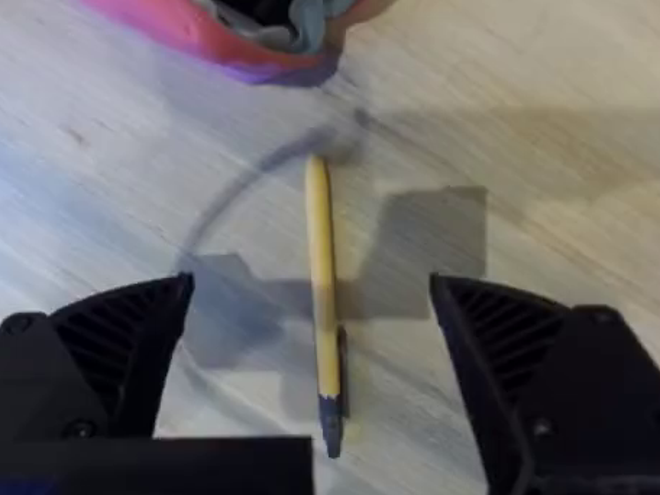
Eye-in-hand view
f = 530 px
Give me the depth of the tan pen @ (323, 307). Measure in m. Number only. 0.243
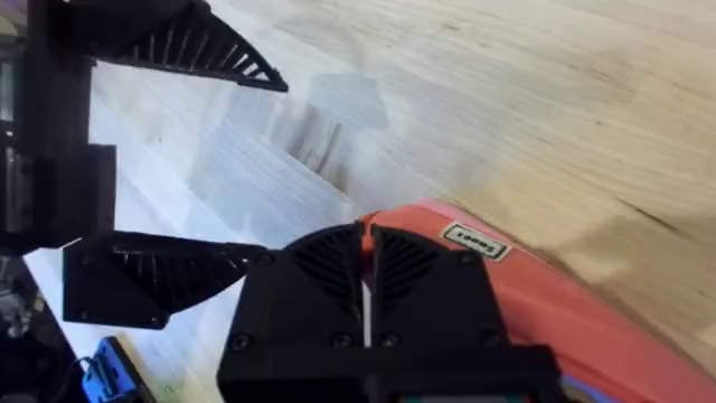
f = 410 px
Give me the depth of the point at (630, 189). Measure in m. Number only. 0.229
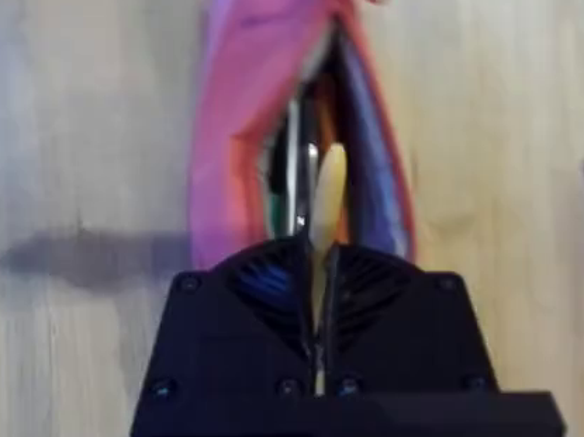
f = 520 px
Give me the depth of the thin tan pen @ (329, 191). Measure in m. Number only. 0.167
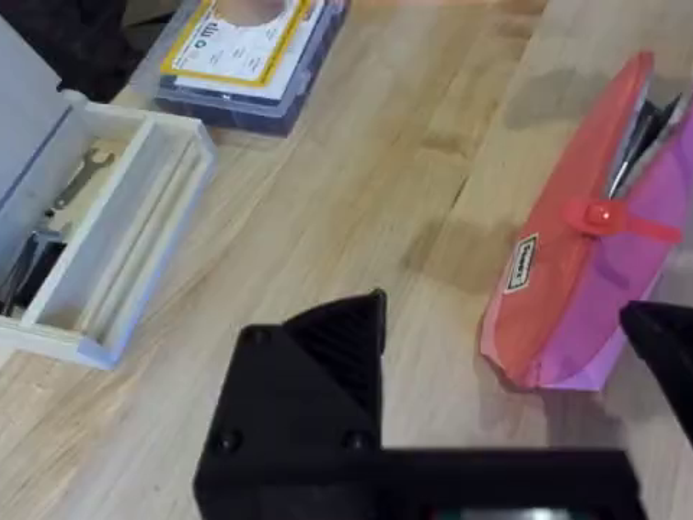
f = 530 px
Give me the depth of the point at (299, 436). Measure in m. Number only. 0.112
